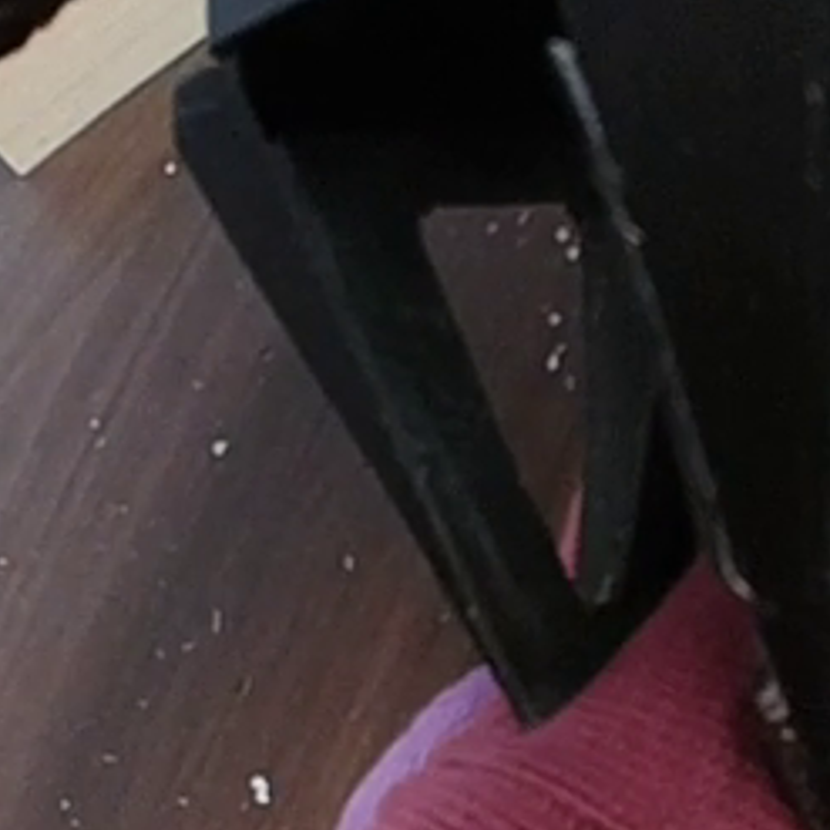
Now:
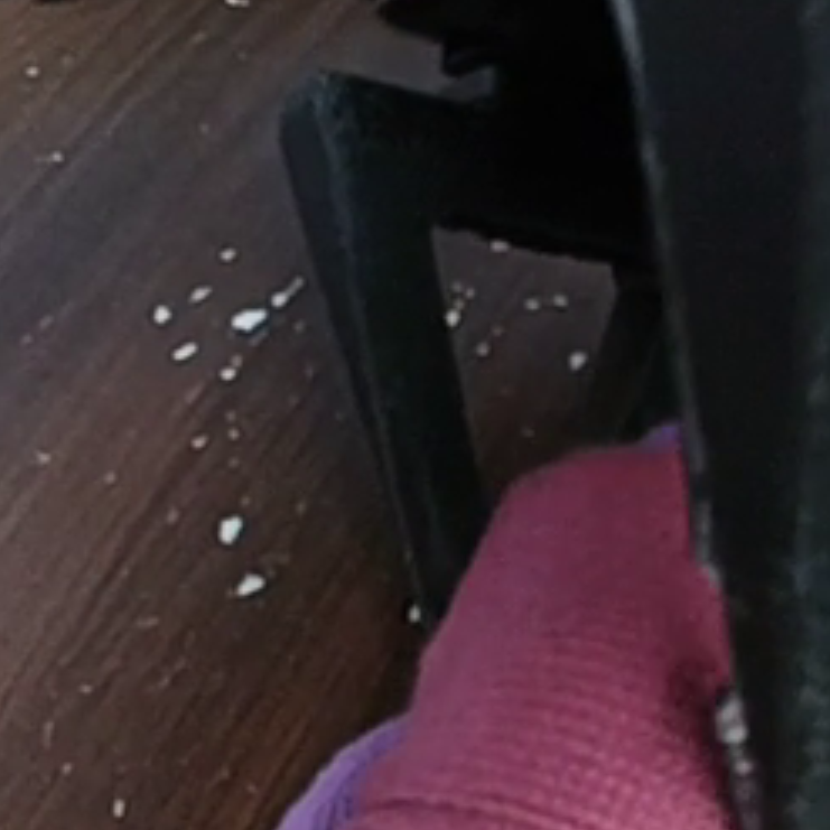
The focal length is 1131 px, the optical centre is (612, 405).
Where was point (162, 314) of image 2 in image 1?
hidden
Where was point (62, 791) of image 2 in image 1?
[307, 566]
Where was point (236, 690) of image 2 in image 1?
hidden
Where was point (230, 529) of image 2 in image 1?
hidden
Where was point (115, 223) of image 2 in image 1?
hidden
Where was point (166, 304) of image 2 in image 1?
hidden
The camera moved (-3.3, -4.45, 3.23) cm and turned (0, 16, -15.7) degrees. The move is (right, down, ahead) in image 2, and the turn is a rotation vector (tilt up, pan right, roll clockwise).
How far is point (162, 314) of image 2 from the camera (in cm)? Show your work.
Same point in image 1: hidden, so can't triangulate
Estimated depth ~ 17.8 cm
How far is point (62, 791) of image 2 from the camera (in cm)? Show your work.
Same point in image 1: (307, 566)
Lens distortion: too large to triangulate
Estimated depth ~ 12.8 cm
